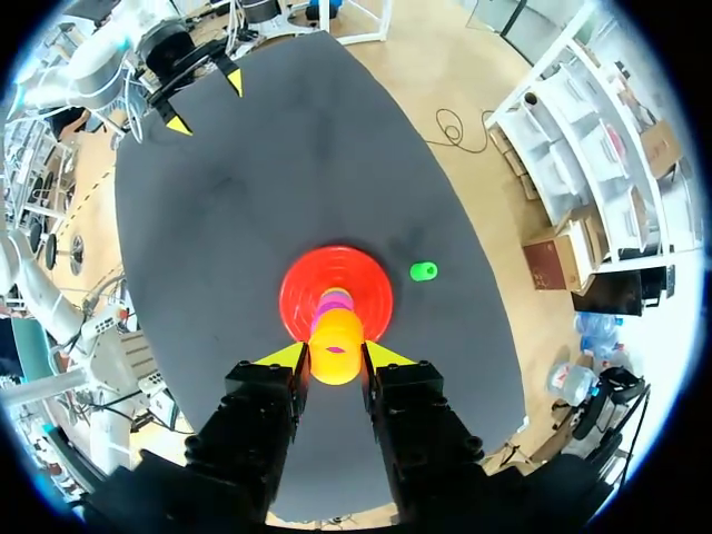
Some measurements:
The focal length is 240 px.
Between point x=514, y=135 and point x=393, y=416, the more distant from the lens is point x=514, y=135.
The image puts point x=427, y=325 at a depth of 14.1 inches.
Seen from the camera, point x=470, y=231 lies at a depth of 14.4 inches.
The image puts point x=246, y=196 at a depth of 14.5 inches.
